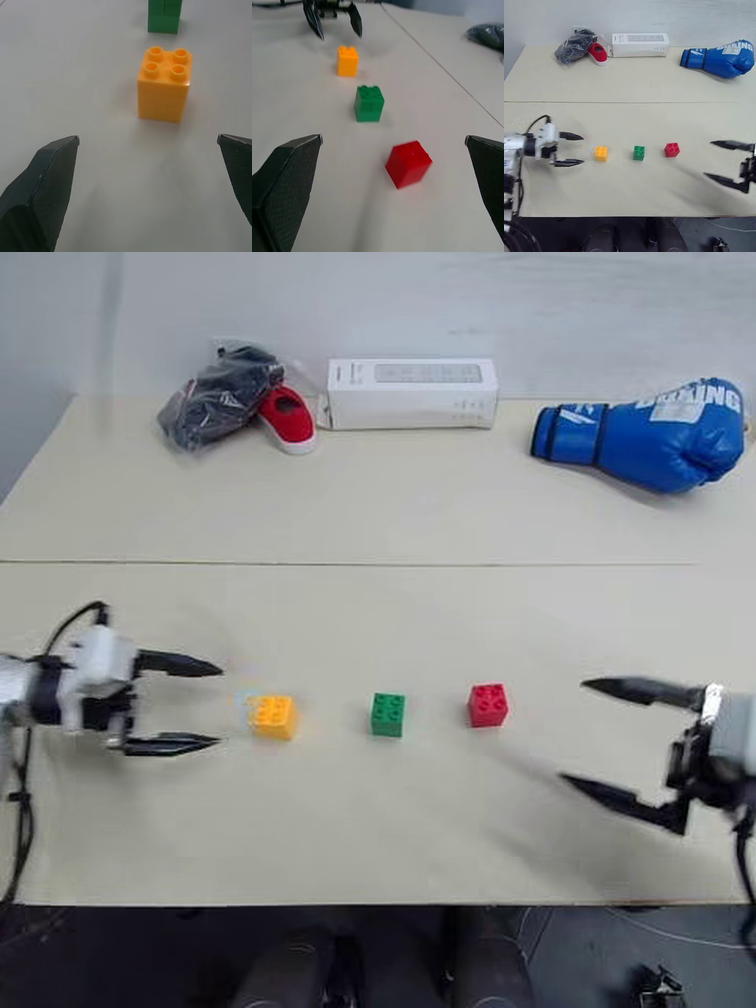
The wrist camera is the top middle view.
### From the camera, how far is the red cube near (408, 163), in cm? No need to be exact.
20 centimeters

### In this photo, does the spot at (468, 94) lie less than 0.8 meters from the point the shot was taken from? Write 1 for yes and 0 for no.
1

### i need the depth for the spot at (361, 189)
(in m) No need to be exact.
0.20 meters

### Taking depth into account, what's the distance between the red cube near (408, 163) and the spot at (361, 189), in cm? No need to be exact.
5 centimeters

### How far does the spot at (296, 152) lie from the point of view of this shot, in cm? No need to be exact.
7 centimeters

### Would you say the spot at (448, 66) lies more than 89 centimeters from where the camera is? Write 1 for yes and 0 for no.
0

